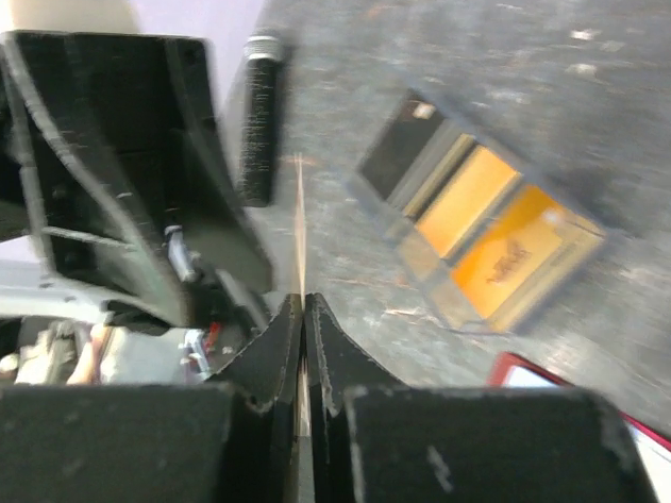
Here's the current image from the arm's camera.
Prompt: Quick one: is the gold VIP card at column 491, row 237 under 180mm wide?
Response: yes

